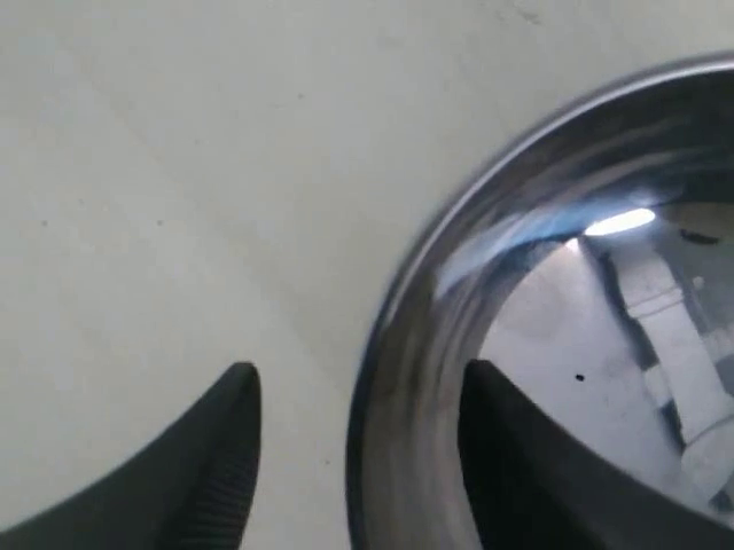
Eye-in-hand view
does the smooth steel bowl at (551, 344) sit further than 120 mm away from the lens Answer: Yes
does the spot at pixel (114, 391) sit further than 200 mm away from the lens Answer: No
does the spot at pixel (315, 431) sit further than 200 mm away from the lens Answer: No
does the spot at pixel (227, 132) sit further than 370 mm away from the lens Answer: No
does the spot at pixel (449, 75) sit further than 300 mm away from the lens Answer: No
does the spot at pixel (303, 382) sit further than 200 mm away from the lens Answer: No
